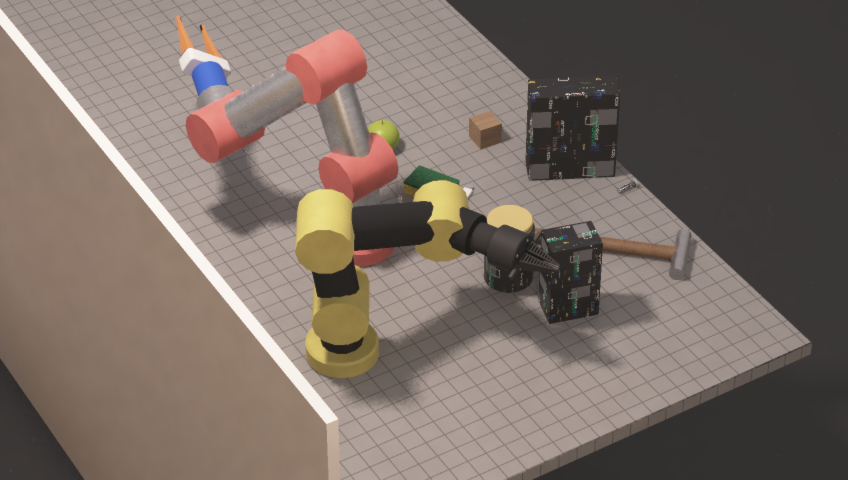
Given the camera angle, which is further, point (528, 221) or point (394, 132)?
point (394, 132)

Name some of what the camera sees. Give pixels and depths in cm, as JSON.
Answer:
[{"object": "box", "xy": [573, 274], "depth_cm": 417.0}]

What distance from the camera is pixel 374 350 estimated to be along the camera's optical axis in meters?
4.134

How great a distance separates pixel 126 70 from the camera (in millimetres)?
4791

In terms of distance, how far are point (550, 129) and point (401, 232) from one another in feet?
1.706

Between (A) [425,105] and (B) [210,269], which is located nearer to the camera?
(B) [210,269]

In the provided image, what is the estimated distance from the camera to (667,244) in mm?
4392

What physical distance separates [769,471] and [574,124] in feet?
3.230

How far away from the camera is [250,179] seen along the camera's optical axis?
14.875ft

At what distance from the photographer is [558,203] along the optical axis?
4.480m

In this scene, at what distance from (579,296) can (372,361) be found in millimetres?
378

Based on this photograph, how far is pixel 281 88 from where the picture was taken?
4.211m

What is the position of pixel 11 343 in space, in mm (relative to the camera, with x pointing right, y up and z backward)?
(-867, -217, -5135)

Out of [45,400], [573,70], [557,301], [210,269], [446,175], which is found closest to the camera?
[210,269]

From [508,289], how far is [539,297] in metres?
0.058

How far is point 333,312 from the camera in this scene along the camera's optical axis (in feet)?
13.259

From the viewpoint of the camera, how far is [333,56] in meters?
4.163

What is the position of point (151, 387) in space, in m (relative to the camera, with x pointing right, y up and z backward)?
(-0.484, -0.262, -4.344)
